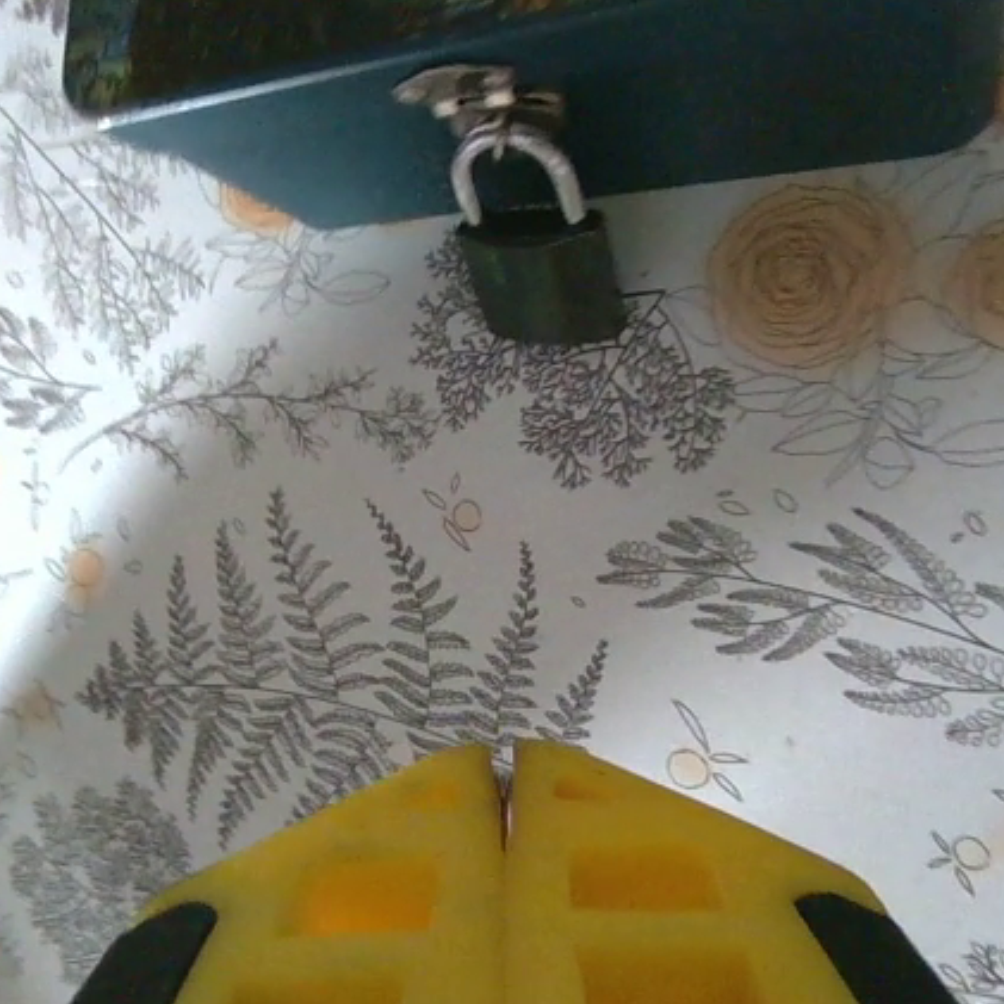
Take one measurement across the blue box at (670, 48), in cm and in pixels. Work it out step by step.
Actual size ≈ 17.5 cm
Edges: (65, 48), (1002, 48)
Size in pixels = 1002 − 65 = 937 px
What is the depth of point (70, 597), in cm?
27.3
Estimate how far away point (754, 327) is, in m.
0.195
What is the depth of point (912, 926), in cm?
16.9
